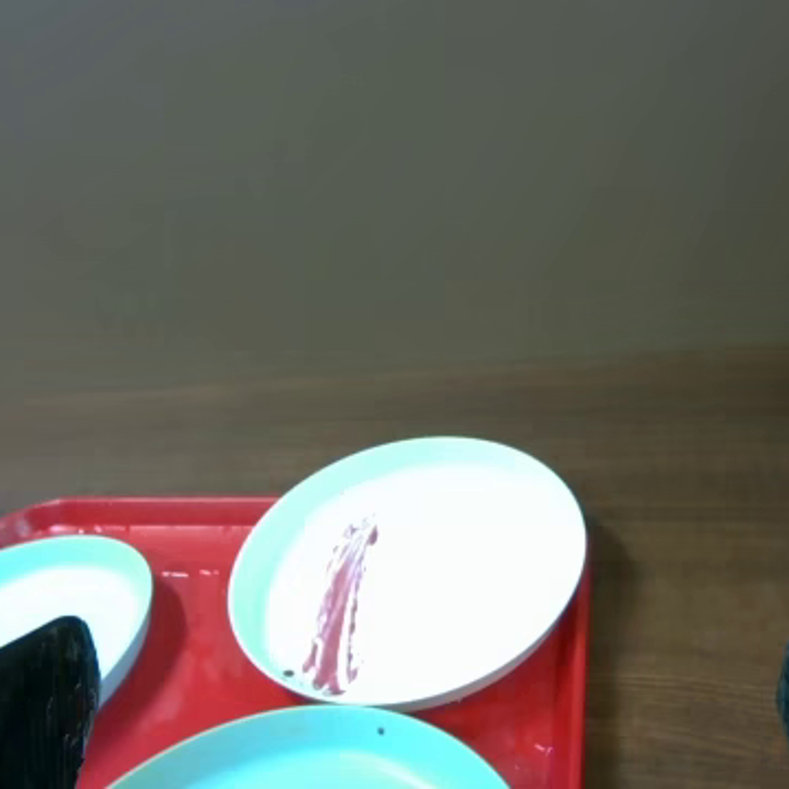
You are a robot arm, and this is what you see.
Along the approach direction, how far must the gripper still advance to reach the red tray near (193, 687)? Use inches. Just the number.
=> 7.1
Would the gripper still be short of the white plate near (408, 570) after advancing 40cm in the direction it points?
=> no
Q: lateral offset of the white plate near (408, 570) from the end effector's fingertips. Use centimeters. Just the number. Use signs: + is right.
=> -1.7
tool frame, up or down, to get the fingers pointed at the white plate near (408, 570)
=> down
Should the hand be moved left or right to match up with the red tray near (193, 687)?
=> left
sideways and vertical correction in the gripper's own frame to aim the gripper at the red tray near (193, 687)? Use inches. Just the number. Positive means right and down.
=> -4.7, 7.9
